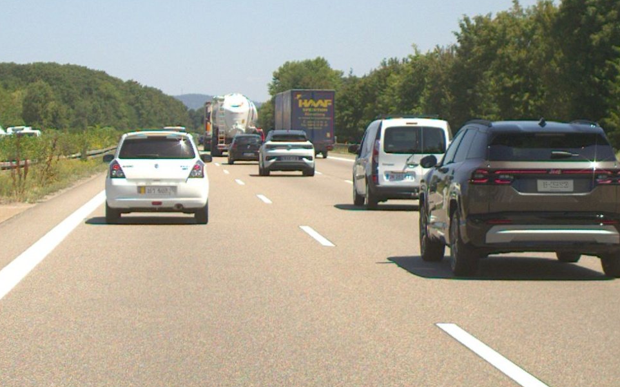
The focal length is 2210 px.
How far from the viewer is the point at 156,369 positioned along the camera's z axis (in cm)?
1408

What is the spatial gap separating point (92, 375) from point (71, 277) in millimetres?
8726

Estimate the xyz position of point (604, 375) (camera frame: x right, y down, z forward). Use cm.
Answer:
(187, 115, 1417)

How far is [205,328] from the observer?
56.2 ft

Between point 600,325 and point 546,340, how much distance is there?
144 centimetres

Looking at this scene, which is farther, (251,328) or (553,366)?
(251,328)

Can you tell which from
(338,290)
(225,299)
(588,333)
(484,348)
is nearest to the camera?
(484,348)

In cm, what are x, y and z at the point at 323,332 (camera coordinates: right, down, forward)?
(10, 105, 1689)

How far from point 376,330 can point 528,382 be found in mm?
3603

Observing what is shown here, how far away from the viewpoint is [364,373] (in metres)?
14.0

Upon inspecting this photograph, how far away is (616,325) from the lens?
1782 cm

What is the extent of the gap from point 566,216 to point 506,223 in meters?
0.58

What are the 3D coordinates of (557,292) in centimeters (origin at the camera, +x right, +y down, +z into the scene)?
(236, 93, 2122)

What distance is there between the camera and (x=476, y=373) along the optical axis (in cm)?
1412

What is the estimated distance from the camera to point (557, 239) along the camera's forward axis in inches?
852

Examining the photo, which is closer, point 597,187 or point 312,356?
point 312,356

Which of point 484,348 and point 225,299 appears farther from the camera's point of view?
point 225,299

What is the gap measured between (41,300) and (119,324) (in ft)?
7.60

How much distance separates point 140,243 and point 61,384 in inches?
636

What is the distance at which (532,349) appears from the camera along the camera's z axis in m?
15.8

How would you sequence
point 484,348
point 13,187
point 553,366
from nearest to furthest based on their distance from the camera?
point 553,366, point 484,348, point 13,187

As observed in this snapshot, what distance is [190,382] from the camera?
13.4 meters

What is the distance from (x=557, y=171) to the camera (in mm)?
21637
